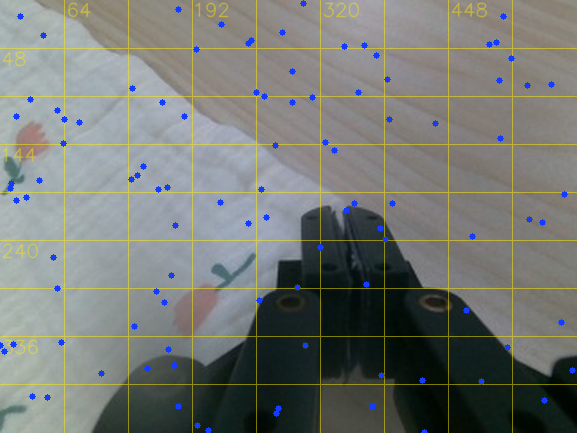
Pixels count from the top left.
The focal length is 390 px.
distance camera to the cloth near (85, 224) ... 13.1 centimetres.
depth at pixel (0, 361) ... 11.5 centimetres.
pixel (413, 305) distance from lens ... 6.7 centimetres.
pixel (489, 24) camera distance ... 14.3 centimetres.
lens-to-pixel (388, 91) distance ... 13.6 centimetres.
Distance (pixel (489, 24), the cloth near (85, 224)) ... 16.1 centimetres.
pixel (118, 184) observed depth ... 13.6 centimetres.
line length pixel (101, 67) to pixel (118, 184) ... 6.0 centimetres.
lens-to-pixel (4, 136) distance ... 15.5 centimetres.
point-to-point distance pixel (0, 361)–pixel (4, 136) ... 8.8 centimetres.
